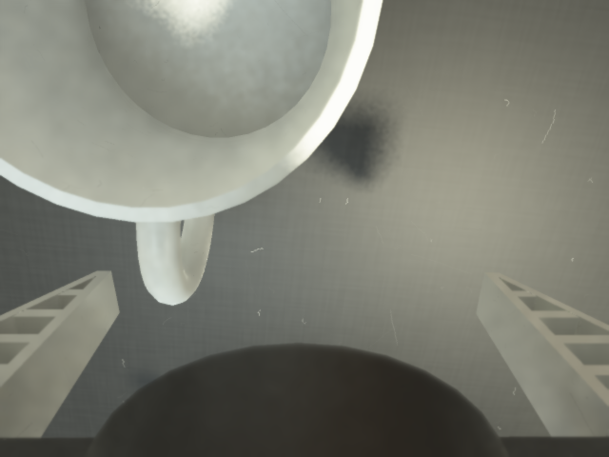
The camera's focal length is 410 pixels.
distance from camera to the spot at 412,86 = 15 cm
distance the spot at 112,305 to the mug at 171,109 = 7 cm
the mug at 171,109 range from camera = 15 cm
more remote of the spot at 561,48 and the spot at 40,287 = the spot at 40,287
